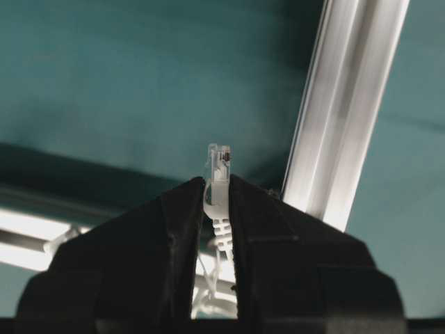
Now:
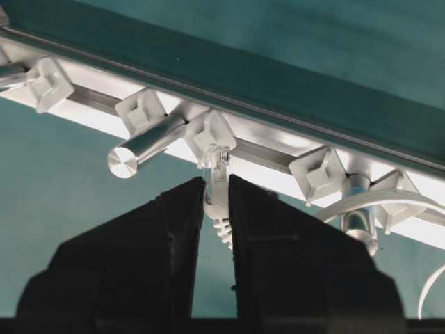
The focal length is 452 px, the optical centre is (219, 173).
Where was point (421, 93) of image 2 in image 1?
[160, 167]
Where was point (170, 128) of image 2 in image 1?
out of view
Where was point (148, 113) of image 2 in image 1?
out of view
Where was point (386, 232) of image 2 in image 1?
hidden
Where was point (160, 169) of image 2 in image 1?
out of view
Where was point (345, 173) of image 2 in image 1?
hidden
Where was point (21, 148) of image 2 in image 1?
out of view
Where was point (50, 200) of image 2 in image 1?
out of view
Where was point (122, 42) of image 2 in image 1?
out of view
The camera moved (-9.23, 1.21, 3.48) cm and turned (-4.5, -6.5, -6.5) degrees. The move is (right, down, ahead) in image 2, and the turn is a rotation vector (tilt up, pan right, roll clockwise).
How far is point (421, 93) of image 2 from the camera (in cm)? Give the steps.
Same point in image 1: (160, 167)
Lens distortion: small
Corrected for the turn = (160, 167) rotated by (4.5, 6.5, 6.5) degrees = (214, 128)
Disparity in x = 214 - 421 = -207 px
Pixels from centre = 214 - 219 = -5 px
Depth = (focal length * move right - pixels from centre * move ahead) / disparity = (452 * (-9.23) - (-5) * 3.48) / (-207) = (-4171.96 - (-17.4)) / (-207) = -4154.56 / (-207) = 20.1 cm
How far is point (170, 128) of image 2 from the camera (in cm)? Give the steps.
Same point in image 1: out of view, so can't triangulate
Depth: about 18.9 cm
